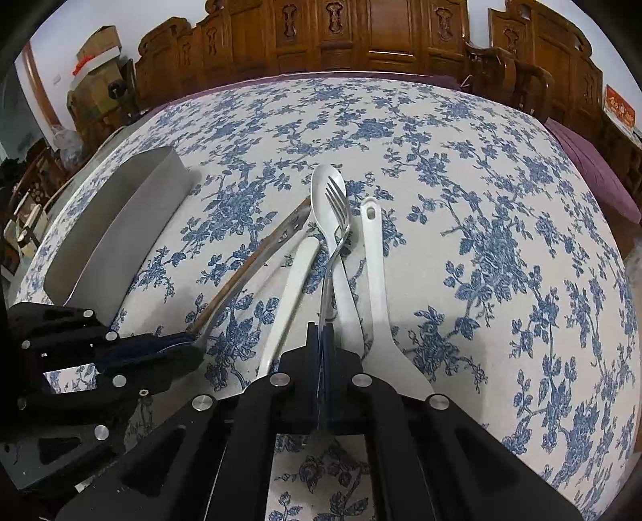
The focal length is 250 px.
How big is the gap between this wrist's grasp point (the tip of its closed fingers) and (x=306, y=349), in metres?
0.029

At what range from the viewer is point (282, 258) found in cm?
17.8

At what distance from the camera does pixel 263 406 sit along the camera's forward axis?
6.5cm

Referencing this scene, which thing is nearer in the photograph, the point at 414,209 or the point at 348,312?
the point at 348,312

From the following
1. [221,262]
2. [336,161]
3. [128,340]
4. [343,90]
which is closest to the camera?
[128,340]

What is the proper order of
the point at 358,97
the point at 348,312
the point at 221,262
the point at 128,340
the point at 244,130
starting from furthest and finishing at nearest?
1. the point at 358,97
2. the point at 244,130
3. the point at 221,262
4. the point at 348,312
5. the point at 128,340

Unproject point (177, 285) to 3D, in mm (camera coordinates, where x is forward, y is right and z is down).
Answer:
(179, -116, 12)

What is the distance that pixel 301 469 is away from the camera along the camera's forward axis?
0.103 m

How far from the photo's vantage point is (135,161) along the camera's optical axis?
9.43 inches

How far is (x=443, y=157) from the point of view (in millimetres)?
226

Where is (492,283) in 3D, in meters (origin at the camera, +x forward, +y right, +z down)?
(0.146, 0.124, 0.009)

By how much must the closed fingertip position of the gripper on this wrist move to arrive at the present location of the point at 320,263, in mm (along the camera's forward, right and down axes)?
(43, 0, -41)

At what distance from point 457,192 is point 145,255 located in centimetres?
30.5

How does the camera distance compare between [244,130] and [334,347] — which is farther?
[244,130]

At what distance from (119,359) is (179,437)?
0.213 feet

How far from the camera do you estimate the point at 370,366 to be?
129mm

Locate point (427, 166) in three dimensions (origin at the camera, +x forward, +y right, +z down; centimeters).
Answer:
(21.8, 10.9, -10.5)

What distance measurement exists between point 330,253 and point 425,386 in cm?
10.6

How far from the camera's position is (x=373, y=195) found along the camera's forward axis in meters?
0.202

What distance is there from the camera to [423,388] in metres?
0.117

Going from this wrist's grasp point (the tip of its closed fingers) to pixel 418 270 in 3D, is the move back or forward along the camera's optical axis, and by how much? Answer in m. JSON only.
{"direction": "forward", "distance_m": 0.030}

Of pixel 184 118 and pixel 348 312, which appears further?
pixel 184 118

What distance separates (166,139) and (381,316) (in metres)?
0.509

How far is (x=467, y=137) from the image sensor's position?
0.249m

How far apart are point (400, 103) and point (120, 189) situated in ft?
1.439

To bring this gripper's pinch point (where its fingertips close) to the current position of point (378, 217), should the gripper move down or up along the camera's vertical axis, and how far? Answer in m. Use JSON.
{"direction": "up", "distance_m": 0.075}

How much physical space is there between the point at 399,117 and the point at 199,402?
1.213ft
